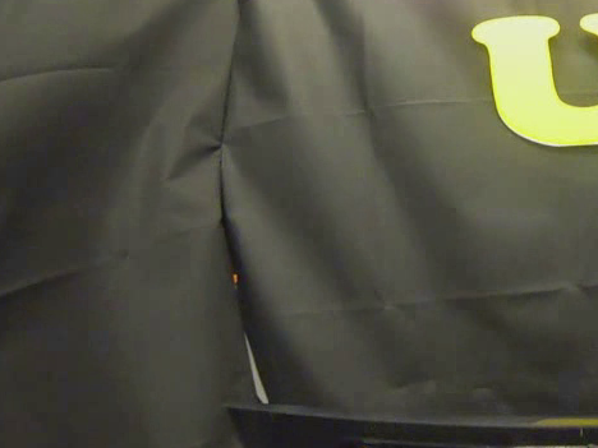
Q1. Find the depth of the washing machine lid at (507,425).
A: 31cm
B: 15cm
C: 21cm
A1. B: 15cm

Q2. what depth is the spot at pixel (229,332) at
A: 69cm
B: 112cm
A2. A: 69cm

Q3. Camera-to-spot at pixel (465,158) range?
A: 40cm
B: 24cm
C: 65cm
D: 15cm
A3. C: 65cm

Q4. Which is at less depth: the spot at pixel (592,255) or the spot at pixel (477,31)?
A: the spot at pixel (592,255)
B: the spot at pixel (477,31)
A4. A: the spot at pixel (592,255)

Q5. What is the depth value of the spot at pixel (198,387)?
A: 13cm
B: 63cm
C: 138cm
D: 29cm
A5. B: 63cm

Q6. Quick one: depth of the spot at pixel (364,201)?
A: 70cm
B: 32cm
A6. A: 70cm

